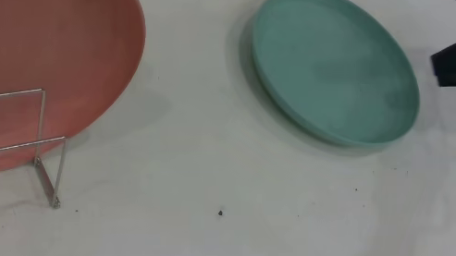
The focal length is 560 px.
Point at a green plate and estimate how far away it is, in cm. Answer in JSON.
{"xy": [331, 67], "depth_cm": 60.2}
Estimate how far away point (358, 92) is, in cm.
59.8
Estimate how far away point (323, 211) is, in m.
0.514
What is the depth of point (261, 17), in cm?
58.3
